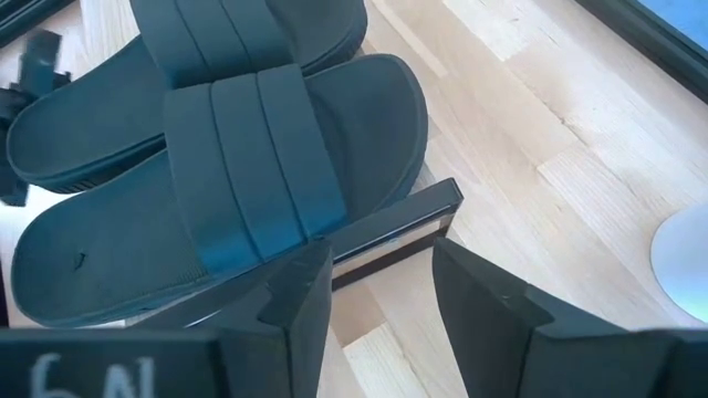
Input: What lateral offset do the fingertips have to make up to be aligned with the neighbour slide at pixel (168, 213)? Tell me briefly.
Output: It's 11.1 centimeters to the left.
Input: Must the end effector translate rightward to align with the textured footbed at pixel (106, 263)?
Output: no
Input: How much does the wrist need to advance for the fingertips to be even with the neighbour slide at pixel (168, 213)? Tell me briefly.
Output: 8.2 centimeters more.
Input: Robot, how far forward along the tool axis is the textured footbed at pixel (106, 263) from your fingertips? Tell me briefly.
Output: I'd say 7.0 centimeters.
